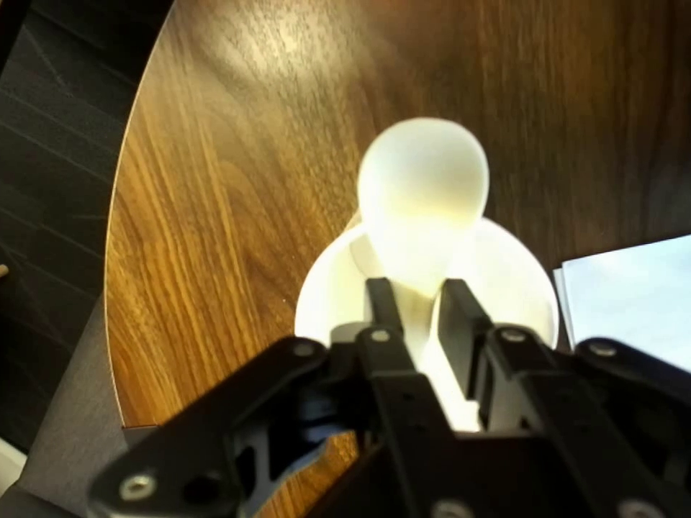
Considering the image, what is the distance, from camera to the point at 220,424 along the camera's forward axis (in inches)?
3.71

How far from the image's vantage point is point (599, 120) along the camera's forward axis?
0.864ft

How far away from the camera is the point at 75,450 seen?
3.929 ft

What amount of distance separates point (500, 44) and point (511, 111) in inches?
1.26

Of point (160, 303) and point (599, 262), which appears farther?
point (160, 303)

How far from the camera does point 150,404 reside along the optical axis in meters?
0.337

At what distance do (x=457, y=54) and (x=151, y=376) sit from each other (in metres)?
0.258

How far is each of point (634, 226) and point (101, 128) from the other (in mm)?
1342

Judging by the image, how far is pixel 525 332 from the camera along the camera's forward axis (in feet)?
0.433

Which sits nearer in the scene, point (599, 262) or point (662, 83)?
point (662, 83)

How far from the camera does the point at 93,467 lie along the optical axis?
1208 millimetres

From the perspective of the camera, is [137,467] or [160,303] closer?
[137,467]

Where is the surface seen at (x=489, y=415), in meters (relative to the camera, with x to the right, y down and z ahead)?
(0.035, 0.038, 0.129)

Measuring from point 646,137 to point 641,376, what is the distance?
0.192 m

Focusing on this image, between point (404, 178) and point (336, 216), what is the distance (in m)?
0.123

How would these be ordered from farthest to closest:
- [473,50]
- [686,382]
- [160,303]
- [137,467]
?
[160,303] > [473,50] > [686,382] > [137,467]

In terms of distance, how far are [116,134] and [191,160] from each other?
1.196m

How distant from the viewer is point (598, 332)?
11.83 inches

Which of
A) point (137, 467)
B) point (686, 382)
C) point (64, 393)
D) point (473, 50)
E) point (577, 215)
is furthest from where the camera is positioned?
point (64, 393)

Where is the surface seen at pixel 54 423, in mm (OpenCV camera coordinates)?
(-684, 387, 1206)

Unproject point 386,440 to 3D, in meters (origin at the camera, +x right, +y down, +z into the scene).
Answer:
(0.007, 0.030, 0.086)

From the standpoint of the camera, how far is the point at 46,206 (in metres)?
1.417

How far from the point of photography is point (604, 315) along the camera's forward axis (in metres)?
0.296
